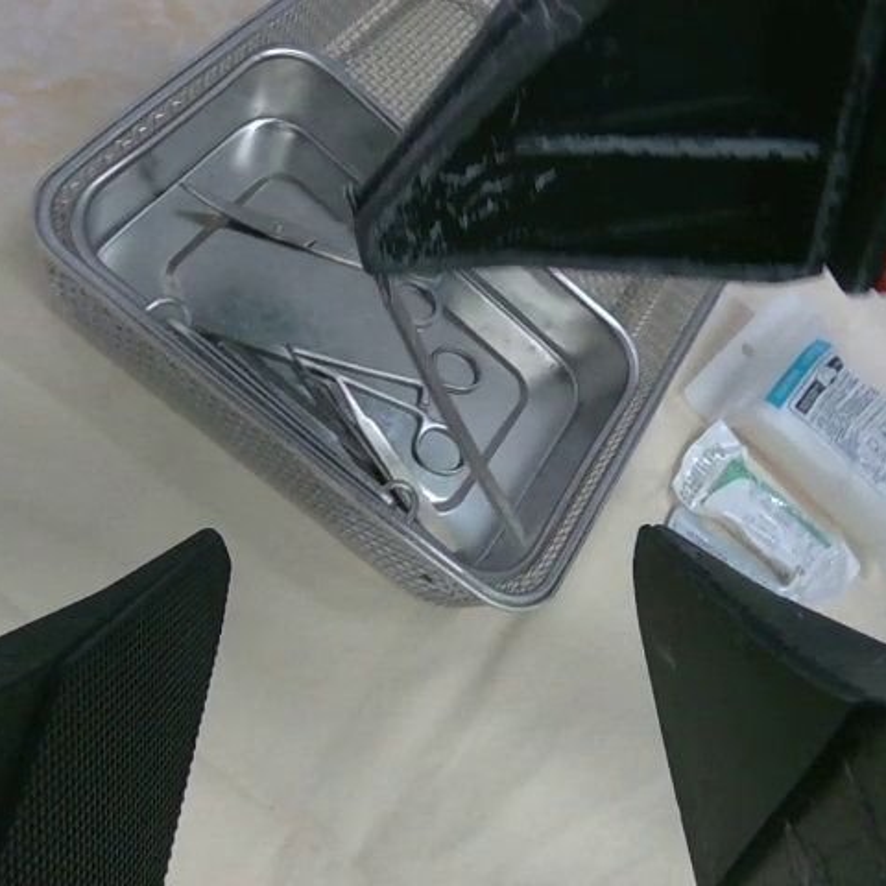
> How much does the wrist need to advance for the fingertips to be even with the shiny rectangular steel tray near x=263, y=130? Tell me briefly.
About 29.9 centimeters, forward only.
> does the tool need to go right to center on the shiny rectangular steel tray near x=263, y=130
No.
